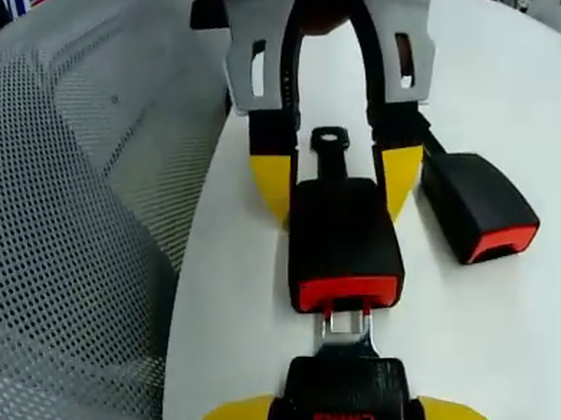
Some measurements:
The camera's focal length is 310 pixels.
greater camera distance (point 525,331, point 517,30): Point 517,30
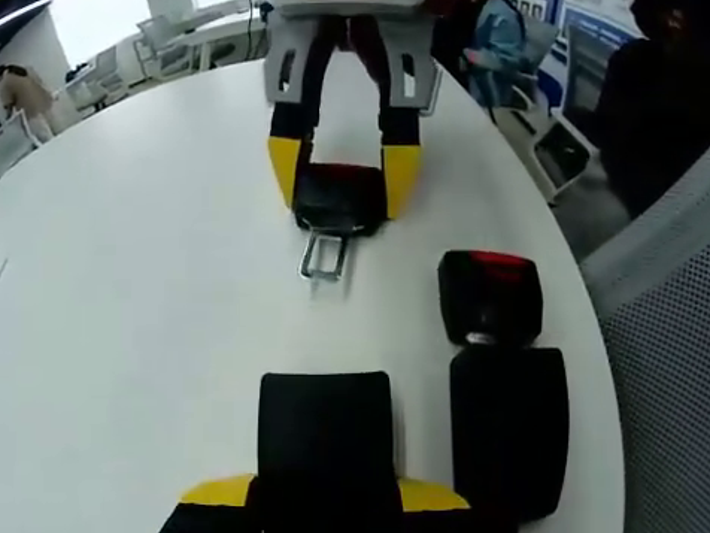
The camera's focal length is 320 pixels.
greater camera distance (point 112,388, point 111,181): Point 111,181
